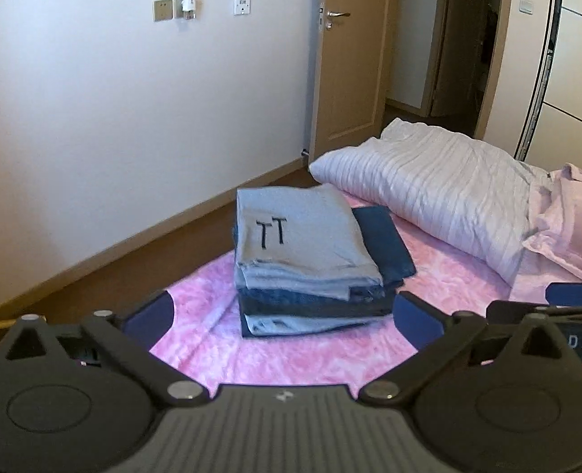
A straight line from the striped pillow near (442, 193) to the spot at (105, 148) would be 125.4cm long.
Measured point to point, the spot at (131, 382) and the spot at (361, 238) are 56.8cm apart.
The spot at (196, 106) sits 144.8cm from the camera.
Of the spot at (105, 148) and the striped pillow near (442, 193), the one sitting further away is the spot at (105, 148).
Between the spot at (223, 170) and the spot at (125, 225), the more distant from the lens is the spot at (223, 170).
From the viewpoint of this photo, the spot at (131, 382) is 6.1cm away.
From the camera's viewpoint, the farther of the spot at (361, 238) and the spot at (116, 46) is the spot at (116, 46).
